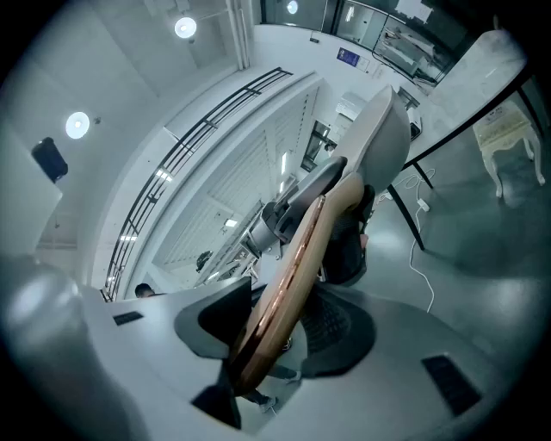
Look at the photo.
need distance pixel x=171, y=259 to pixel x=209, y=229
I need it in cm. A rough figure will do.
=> Approximately 114 cm.
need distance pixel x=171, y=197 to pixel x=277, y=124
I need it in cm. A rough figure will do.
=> Approximately 253 cm.
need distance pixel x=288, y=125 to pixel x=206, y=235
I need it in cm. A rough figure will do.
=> Approximately 356 cm.
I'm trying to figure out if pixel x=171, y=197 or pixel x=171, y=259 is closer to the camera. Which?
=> Pixel x=171, y=197.
